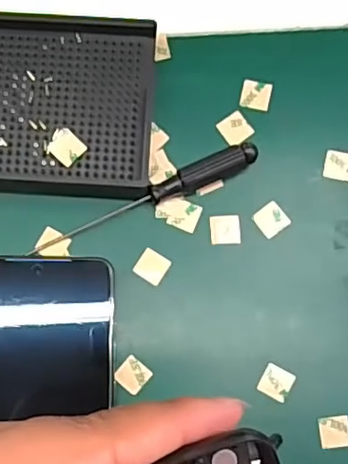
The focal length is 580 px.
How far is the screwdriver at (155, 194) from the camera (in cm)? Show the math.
Opposite edges: (31, 251), (258, 153)
True size parallel to the image plane ≈ 13.0 cm
Size in the image = sqrt((258 - 31)^2 + (251 - 153)^2) = 247 px
Distance = focal length * true size / size in the image = 580 * 13.0 / 247 = 30.5 cm
